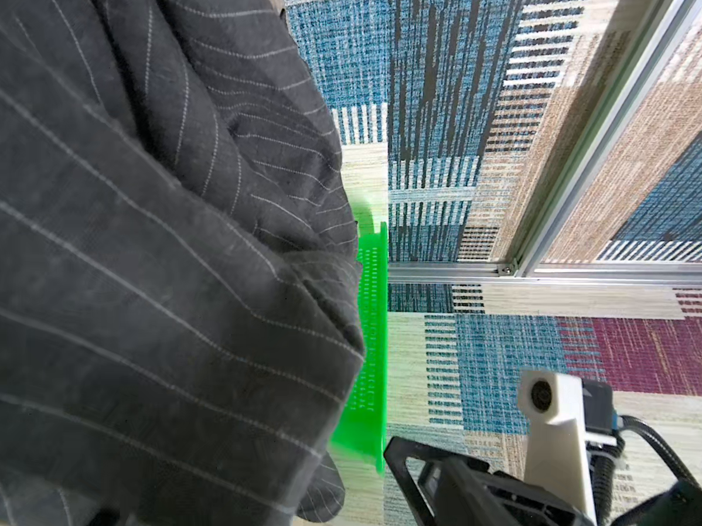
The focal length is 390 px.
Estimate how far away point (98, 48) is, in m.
0.113
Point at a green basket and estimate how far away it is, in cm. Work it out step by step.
Position in the image: (358, 434)
Edges: (357, 453), (378, 232)
Size in pixels = sqrt((378 - 357)^2 + (453 - 232)^2) = 222 px
Real size ≈ 32.0 cm
Distance = focal length * real size / size in pixels = 390 * 32.0 / 222 = 56.2 cm
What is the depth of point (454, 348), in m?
0.799
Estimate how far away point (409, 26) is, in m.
0.451
